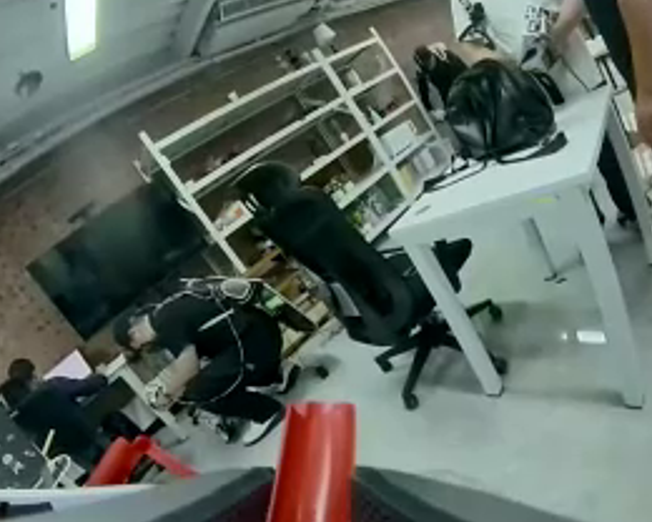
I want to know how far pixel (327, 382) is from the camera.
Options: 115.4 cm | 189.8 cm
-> 189.8 cm
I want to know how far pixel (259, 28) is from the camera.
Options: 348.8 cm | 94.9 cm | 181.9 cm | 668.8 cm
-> 348.8 cm
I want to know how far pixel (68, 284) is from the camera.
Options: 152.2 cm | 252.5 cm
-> 252.5 cm
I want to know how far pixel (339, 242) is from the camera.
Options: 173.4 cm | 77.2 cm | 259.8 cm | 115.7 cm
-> 115.7 cm
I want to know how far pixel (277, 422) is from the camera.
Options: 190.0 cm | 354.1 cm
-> 190.0 cm
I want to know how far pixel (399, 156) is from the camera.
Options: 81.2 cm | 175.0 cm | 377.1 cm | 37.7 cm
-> 377.1 cm
